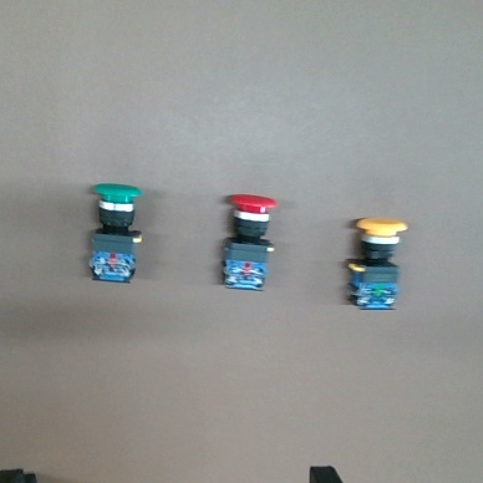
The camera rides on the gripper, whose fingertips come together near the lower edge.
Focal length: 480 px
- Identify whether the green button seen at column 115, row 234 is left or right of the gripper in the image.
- Left
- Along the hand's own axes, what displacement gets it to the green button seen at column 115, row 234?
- Left: 5.5 cm / up: 8.6 cm / forward: 23.9 cm
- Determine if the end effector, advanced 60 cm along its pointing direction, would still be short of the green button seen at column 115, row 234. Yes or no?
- No
